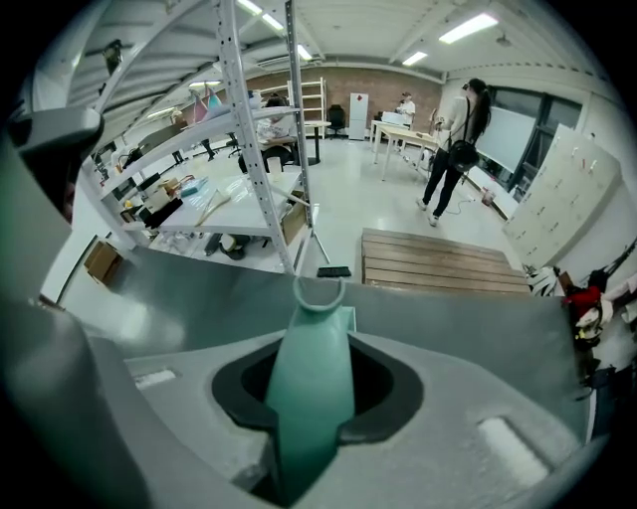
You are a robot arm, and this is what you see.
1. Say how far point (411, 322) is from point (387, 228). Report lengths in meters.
Around 1.08 metres
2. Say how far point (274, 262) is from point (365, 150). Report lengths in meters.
Around 3.86 metres
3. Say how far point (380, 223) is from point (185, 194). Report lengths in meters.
Around 1.80 metres
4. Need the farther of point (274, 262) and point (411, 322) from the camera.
Point (274, 262)
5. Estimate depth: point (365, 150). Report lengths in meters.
Around 3.31 metres
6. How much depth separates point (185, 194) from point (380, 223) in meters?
Around 0.63 metres
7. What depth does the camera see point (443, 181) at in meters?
Around 2.34 metres
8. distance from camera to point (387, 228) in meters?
Around 1.48 metres
